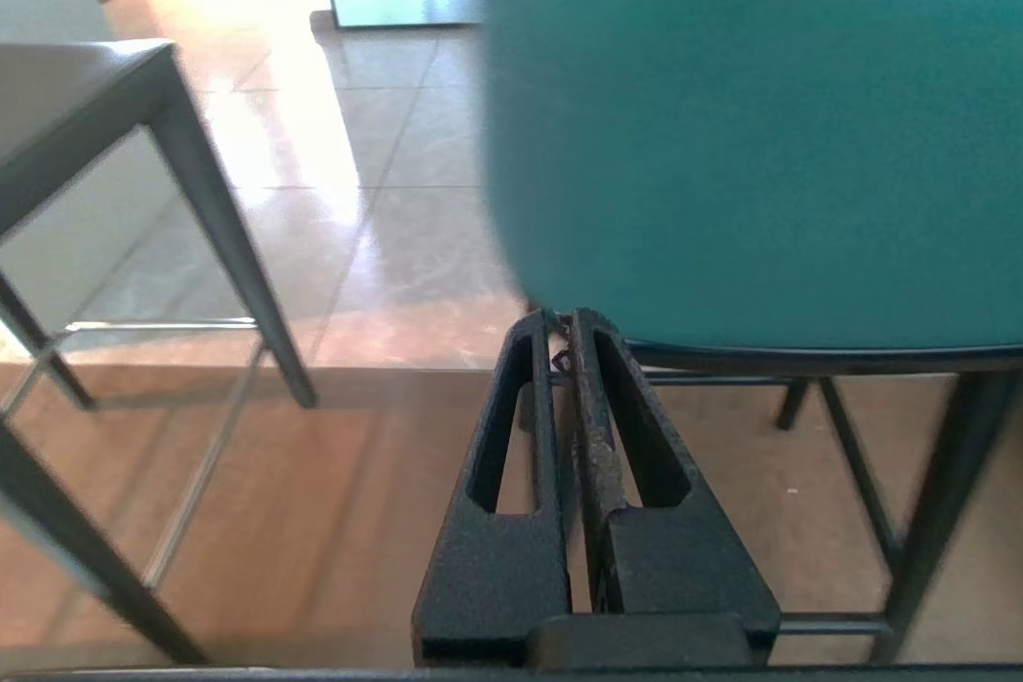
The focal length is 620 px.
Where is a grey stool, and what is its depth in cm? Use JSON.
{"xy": [12, 111], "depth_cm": 49.3}
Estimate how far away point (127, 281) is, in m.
1.240
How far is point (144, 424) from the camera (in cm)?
98.0
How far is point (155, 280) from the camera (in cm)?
124.2
